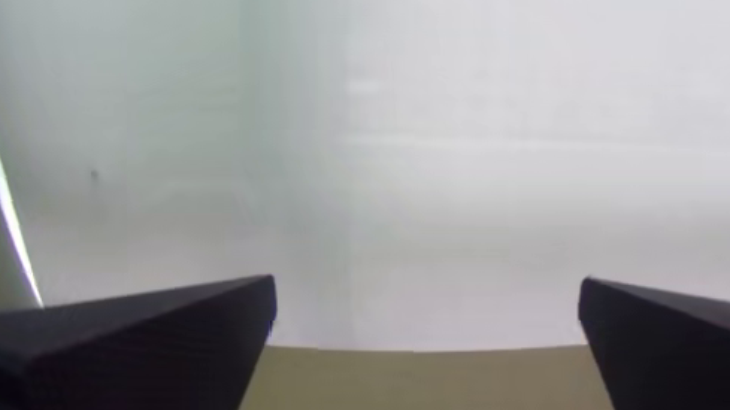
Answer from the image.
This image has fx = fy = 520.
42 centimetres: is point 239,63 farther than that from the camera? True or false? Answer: true
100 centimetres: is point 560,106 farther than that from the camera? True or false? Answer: false
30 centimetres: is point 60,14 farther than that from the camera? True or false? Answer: true
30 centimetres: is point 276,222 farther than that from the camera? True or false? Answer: true
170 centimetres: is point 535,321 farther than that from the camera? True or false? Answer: false
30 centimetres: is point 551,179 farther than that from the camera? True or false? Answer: true
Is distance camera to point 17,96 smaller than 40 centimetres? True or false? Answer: false
